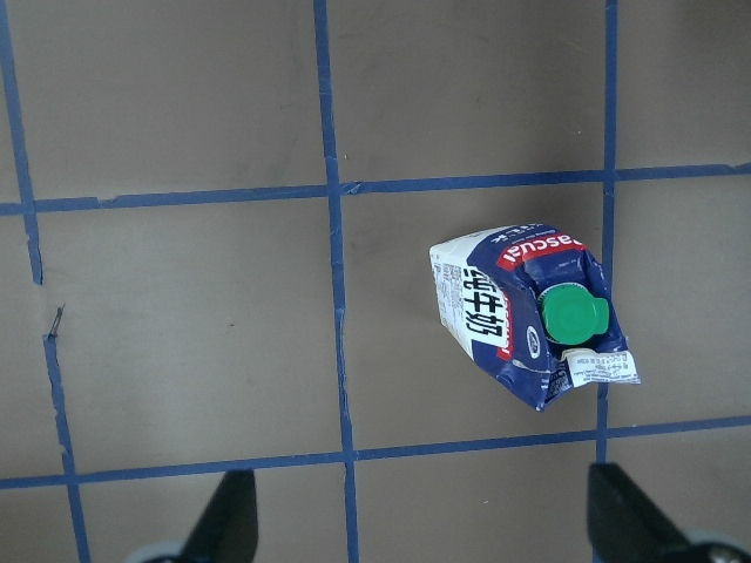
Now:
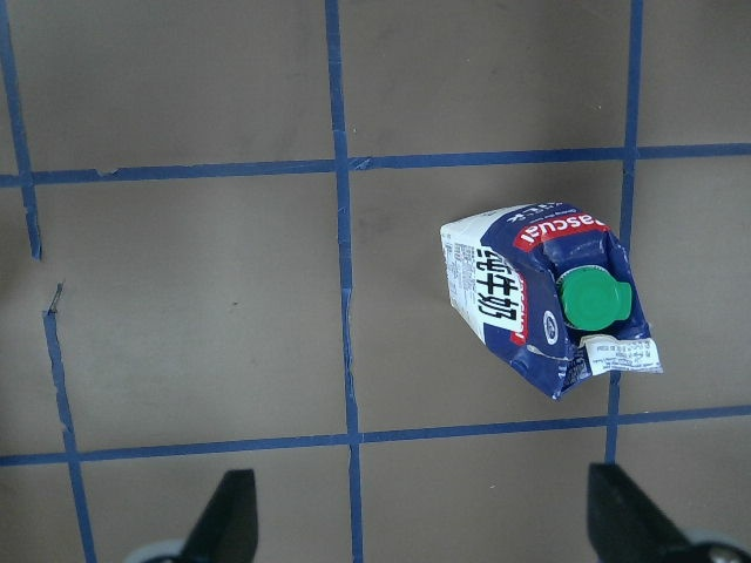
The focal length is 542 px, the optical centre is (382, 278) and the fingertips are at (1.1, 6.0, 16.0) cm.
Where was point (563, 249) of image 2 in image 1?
[543, 267]
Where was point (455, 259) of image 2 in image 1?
[444, 279]
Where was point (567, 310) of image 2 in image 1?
[548, 326]
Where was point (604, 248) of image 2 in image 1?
[582, 266]
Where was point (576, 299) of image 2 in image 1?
[556, 315]
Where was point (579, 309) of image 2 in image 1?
[559, 324]
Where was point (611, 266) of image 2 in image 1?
[589, 283]
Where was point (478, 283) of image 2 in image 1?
[465, 301]
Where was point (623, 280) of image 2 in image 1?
[600, 296]
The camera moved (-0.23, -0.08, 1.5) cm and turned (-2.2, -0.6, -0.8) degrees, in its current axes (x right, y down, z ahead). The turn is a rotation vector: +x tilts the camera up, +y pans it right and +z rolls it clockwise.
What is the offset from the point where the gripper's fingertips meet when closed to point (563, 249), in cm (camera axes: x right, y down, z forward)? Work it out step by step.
In image 1: (543, 267)
Lens distortion: small
Corrected for the turn = (543, 267) rotated by (2.2, 0.6, 0.8) degrees = (550, 248)
Disparity in x = 550 - 563 = -13 px
Pixels from centre = 550 - 382 = 168 px
Depth = (focal length * move right - pixels from centre * move ahead) / disparity = (542 * (-0.23) - 168 * 1.5) / (-13) = (-124.66 - 252) / (-13) = -376.66 / (-13) = 29.0 cm
Right of the camera = (x - centre x) * depth / focal length = (563 - 382) * 29.0 / 542 = 9.7 cm
Down from the camera = (y - centre y) * depth / focal length = (249 - 278) * 29.0 / 542 = -1.6 cm
Offset = (right, down, depth) - fingertips = (9.7, -1.6, 29.0) - (1.1, 6.0, 16.0) = (8.6, -7.6, 13.0) cm
Is that point where the fingertips would close? no
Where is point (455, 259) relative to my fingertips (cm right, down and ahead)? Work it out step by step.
In image 1: (444, 279)
Lens distortion: small
Corrected for the turn = (444, 279) rotated by (2.2, 0.6, 0.8) degrees = (450, 259)
Disparity in x = 450 - 455 = -5 px, too small to triangulate
Depth by eye ≈ 40.6 cm
Right of the camera = (x - centre x) * depth / focal length = (455 - 382) * 40.6 / 542 = 5.5 cm
Down from the camera = (y - centre y) * depth / focal length = (259 - 278) * 40.6 / 542 = -1.4 cm
Offset = (right, down, depth) - fingertips = (5.5, -1.4, 40.6) - (1.1, 6.0, 16.0) = (4.4, -7.4, 24.6) cm
Is that point where the fingertips would close? no
